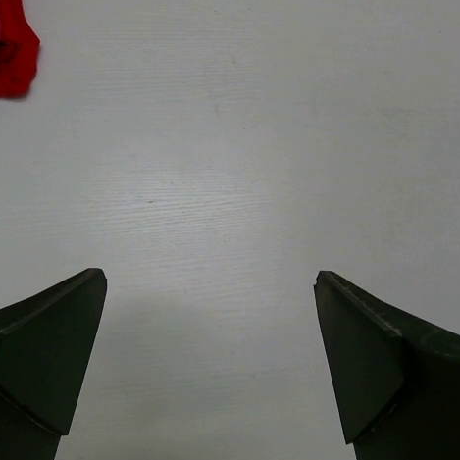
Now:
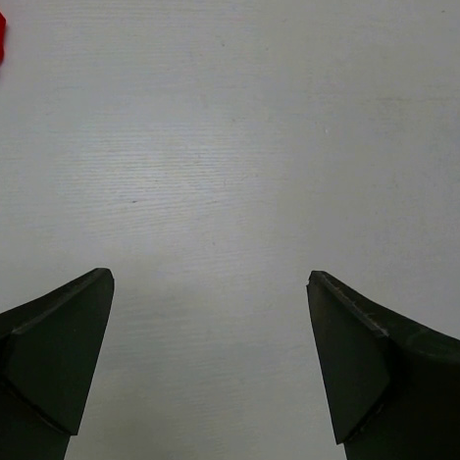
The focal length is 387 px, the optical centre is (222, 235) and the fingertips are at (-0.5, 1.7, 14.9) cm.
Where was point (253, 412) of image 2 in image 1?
[261, 415]
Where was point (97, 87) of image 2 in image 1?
[119, 99]
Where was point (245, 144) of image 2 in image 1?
[255, 151]
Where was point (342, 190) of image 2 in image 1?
[348, 194]
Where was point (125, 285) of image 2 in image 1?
[139, 284]
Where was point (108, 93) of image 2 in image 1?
[128, 104]
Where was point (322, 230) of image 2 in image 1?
[327, 232]
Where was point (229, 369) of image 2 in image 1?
[237, 370]
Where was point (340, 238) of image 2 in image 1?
[346, 240]
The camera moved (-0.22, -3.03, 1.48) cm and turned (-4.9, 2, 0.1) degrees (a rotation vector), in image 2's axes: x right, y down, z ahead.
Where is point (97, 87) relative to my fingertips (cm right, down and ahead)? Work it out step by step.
Match in image 1: (119, 99)
Lens distortion: small
Without the rotation = (119, 99) rotated by (4.9, -2, -0.1) degrees = (100, 59)
Parallax in y = 59 - 87 = -28 px
Pixels from centre = 59 - 235 = -176 px
Depth = (focal length * move down - pixels from centre * move ahead) / parallax = (387 * (-3.03) - (-176) * 1.48) / (-28) = (-1172.61 - (-260.48)) / (-28) = -912.13 / (-28) = 32.6 cm
Right of the camera = (x - centre x) * depth / focal length = (97 - 222) * 32.6 / 387 = -10.5 cm
Down from the camera = (y - centre y) * depth / focal length = (87 - 235) * 32.6 / 387 = -12.5 cm
From the fingertips = (right, down, depth) - fingertips = (-10.5, -12.5, 32.6) - (-0.5, 1.7, 14.9) = (-10.0, -14.2, 17.7) cm
Between the fingers? no
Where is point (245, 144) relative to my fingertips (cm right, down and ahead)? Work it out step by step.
Match in image 1: (255, 151)
Lens distortion: small
Without the rotation = (255, 151) rotated by (4.9, -2, -0.1) degrees = (242, 116)
Parallax in y = 116 - 144 = -28 px
Pixels from centre = 116 - 235 = -119 px
Depth = (focal length * move down - pixels from centre * move ahead) / parallax = (387 * (-3.03) - (-119) * 1.48) / (-28) = (-1172.61 - (-176.12)) / (-28) = -996.49 / (-28) = 35.6 cm
Right of the camera = (x - centre x) * depth / focal length = (245 - 222) * 35.6 / 387 = 2.1 cm
Down from the camera = (y - centre y) * depth / focal length = (144 - 235) * 35.6 / 387 = -8.4 cm
From the fingertips = (right, down, depth) - fingertips = (2.1, -8.4, 35.6) - (-0.5, 1.7, 14.9) = (2.6, -10.1, 20.7) cm
Between the fingers? no
